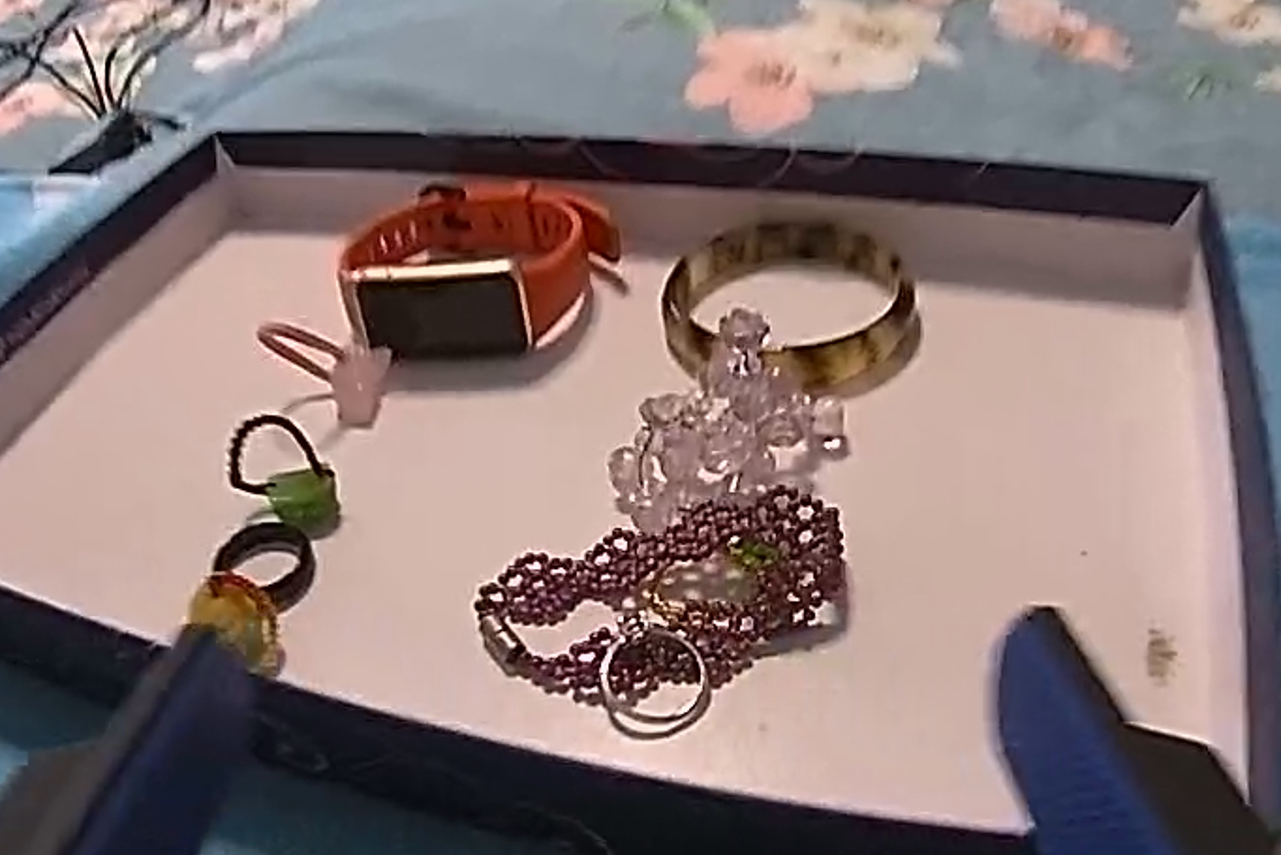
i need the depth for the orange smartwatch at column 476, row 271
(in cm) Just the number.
27.1
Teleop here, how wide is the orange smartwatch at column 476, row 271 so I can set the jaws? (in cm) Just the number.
6.2
